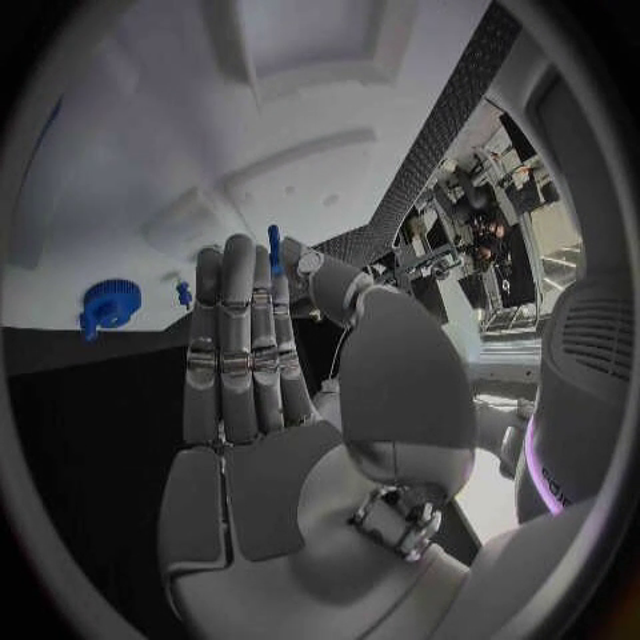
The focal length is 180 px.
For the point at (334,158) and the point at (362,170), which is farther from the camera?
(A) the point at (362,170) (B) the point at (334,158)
A
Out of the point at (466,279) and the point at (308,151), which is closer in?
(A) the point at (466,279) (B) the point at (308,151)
B
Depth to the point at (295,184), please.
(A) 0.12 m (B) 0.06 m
A
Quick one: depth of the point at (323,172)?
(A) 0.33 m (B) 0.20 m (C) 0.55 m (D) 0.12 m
D
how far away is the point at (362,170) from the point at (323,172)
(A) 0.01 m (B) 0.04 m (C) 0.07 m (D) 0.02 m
B
